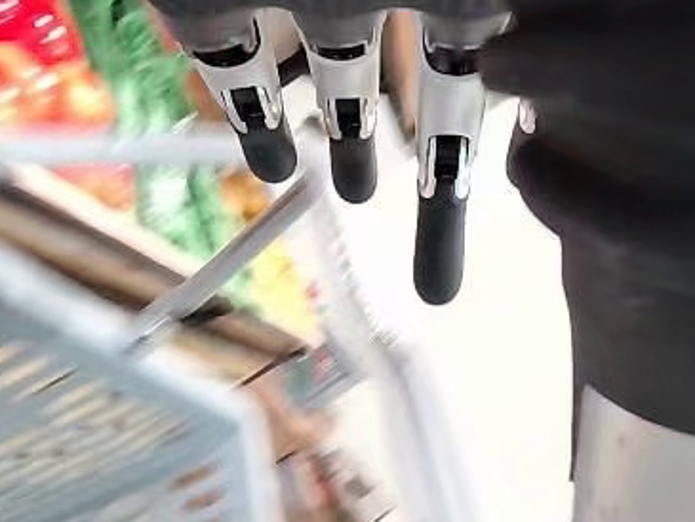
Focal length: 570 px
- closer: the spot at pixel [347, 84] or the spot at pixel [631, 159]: spot at pixel [631, 159]
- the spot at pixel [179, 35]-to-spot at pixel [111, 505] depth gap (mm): 225
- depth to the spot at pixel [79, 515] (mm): 346
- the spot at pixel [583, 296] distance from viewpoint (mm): 82
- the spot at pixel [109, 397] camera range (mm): 294
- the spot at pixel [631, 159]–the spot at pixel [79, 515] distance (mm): 379
